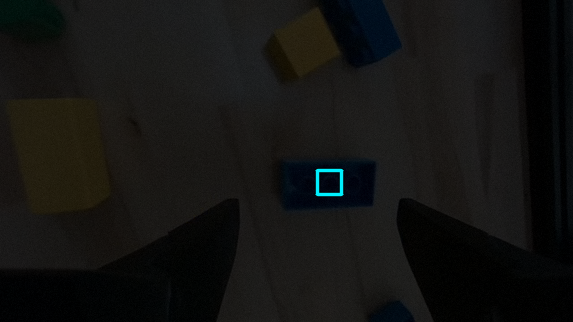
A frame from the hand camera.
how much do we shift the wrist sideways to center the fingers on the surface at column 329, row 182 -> Right 1.5 cm.
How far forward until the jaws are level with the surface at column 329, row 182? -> About 8.3 cm.
